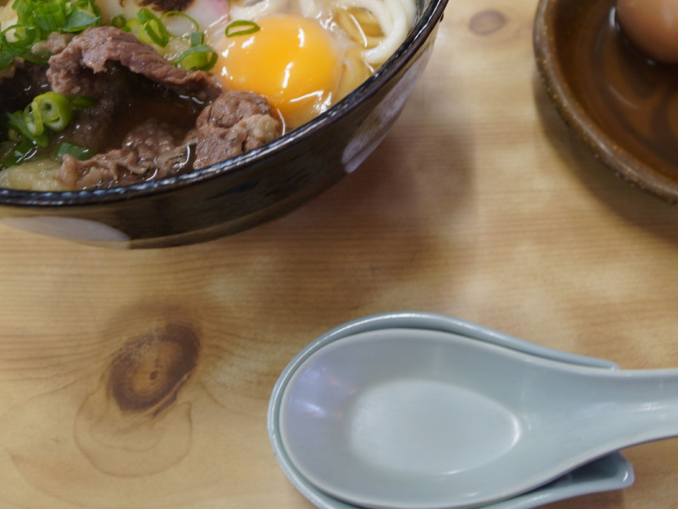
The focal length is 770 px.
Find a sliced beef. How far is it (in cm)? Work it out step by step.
Location: (124, 56)
Edge pixels: (54, 55), (215, 80)
Span in the image = √((215 − 54)² + (80 − 55)²) = 163 px
Real span ≈ 4.6 cm
Depth = focal length × real span ÷ span in the image = 770 × 4.6 ÷ 163 = 21.7 cm
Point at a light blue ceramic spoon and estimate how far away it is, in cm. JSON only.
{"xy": [540, 410], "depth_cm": 19.3}
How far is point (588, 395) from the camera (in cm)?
19.0
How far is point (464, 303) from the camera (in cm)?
21.9
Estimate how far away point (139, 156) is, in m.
0.211
